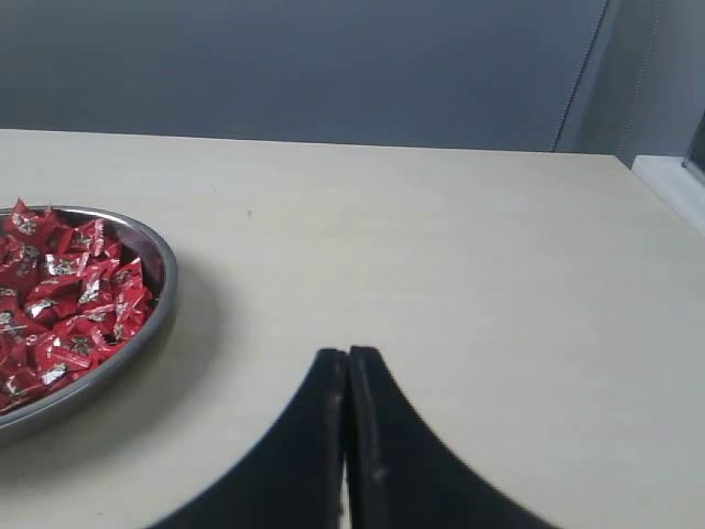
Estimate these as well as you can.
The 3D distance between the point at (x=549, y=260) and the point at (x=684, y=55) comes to 452 millimeters.
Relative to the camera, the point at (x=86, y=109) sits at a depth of 808 millimeters.
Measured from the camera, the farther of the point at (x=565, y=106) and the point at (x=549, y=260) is the point at (x=565, y=106).
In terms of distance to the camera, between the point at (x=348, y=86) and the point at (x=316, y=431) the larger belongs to the point at (x=348, y=86).
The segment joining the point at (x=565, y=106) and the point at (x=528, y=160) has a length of 294 millimeters.
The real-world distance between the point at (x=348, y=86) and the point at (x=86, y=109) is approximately 390 millimeters.
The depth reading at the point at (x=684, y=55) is 734 millimeters.
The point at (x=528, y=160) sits 663 millimeters from the camera.
